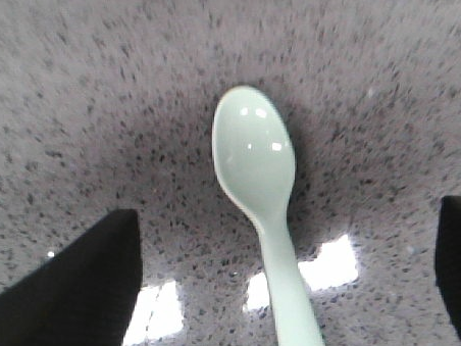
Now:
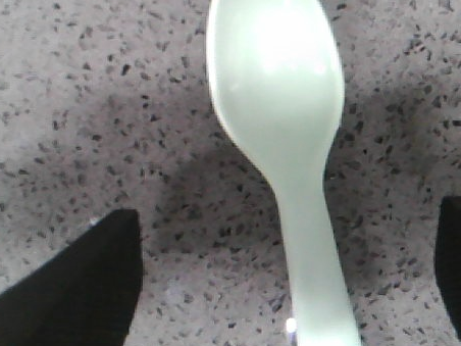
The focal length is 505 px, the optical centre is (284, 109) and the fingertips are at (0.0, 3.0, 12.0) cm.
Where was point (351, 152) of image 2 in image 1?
[303, 203]
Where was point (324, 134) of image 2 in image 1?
[285, 190]
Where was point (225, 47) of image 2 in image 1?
[223, 137]
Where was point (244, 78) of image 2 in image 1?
[235, 154]
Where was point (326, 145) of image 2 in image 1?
[287, 198]
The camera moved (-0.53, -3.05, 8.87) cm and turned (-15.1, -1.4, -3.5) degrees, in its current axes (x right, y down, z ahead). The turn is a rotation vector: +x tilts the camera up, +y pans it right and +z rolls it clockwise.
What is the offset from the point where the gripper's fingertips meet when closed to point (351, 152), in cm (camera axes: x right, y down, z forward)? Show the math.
Match in image 1: (303, 203)
Lens distortion: small
Without the rotation = (303, 203) rotated by (15.1, 1.4, 3.5) degrees = (313, 70)
Disparity in y = 70 - 152 = -82 px
Pixels from centre = 70 - 109 = -39 px
Depth = (focal length · move down - pixels from centre · move ahead) / disparity = (505 · (-3.05) - (-39) · 8.87) / (-82) = (-1540.25 - (-345.93)) / (-82) = -1194.32 / (-82) = 14.6 cm
Right of the camera = (x - centre x) · depth / focal length = (351 - 284) · 14.6 / 505 = 1.9 cm
Down from the camera = (y - centre y) · depth / focal length = (152 - 109) · 14.6 / 505 = 1.2 cm
Offset = (right, down, depth) - fingertips = (1.9, 1.2, 14.6) - (0.0, 3.0, 12.0) = (1.9, -1.8, 2.6) cm
Between the fingers? no
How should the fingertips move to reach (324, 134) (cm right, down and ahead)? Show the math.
Match in image 1: (285, 190)
Lens distortion: small
Without the rotation = (285, 190) rotated by (15.1, 1.4, 3.5) degrees = (297, 56)
Disparity in y = 56 - 134 = -78 px
Pixels from centre = 56 - 109 = -53 px
Depth = (focal length · move down - pixels from centre · move ahead) / disparity = (505 · (-3.05) - (-53) · 8.87) / (-78) = (-1540.25 - (-470.11)) / (-78) = -1070.14 / (-78) = 13.7 cm
Right of the camera = (x - centre x) · depth / focal length = (324 - 284) · 13.7 / 505 = 1.1 cm
Down from the camera = (y - centre y) · depth / focal length = (134 - 109) · 13.7 / 505 = 0.7 cm
Offset = (right, down, depth) - fingertips = (1.1, 0.7, 13.7) - (0.0, 3.0, 12.0) = (1.1, -2.3, 1.7) cm
Between the fingers? no
